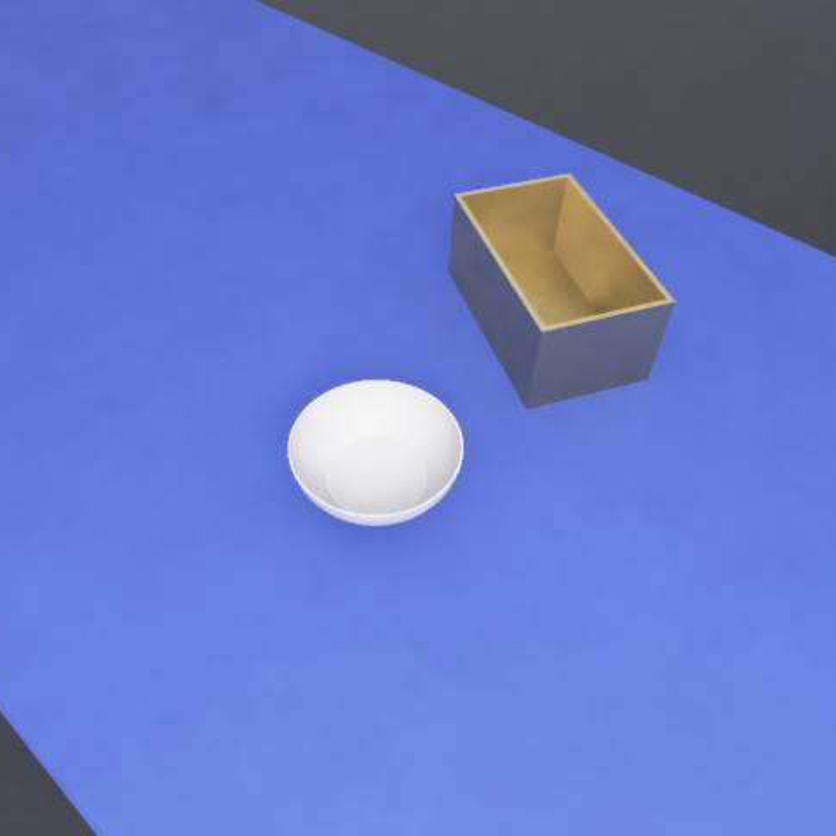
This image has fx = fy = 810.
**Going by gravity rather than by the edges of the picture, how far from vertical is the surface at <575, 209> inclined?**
0 deg

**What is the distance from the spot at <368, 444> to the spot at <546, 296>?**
6.7 inches

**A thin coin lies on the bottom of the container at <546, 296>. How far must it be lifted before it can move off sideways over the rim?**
2.3 inches

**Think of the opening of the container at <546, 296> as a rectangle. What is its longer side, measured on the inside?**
4.9 inches

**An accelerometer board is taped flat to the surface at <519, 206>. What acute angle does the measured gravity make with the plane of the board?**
0 deg

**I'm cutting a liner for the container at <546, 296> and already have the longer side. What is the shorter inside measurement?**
2.9 inches

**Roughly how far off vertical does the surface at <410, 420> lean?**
39 deg

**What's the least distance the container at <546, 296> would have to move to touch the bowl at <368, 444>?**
2.2 inches

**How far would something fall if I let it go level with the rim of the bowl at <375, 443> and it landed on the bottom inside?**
1.1 inches

